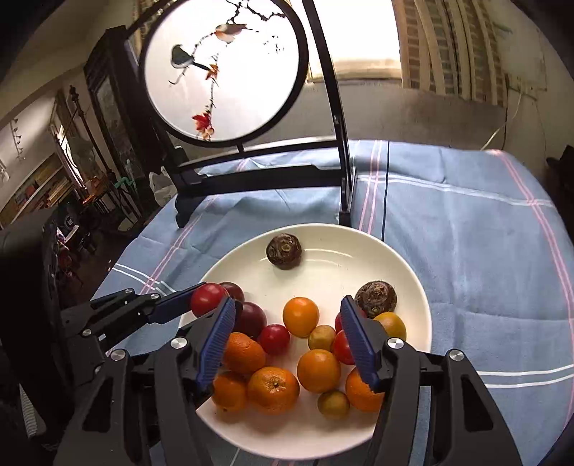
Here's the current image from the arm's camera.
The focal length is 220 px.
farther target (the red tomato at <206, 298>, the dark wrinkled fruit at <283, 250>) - The dark wrinkled fruit
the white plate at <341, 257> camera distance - 25.4 centimeters
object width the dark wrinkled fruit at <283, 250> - 4.2 centimeters
